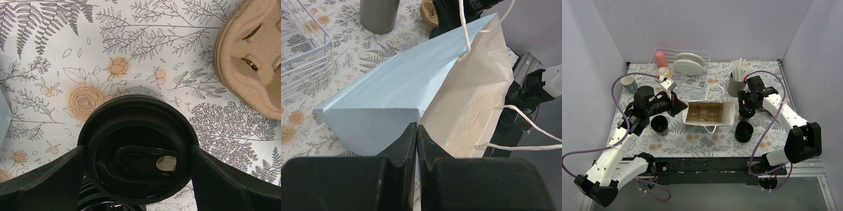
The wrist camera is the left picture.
### Can you tell me the distance from the gripper's fingers to the takeout coffee located at (138, 148)? Report lengths in centimetres.
0.4 centimeters

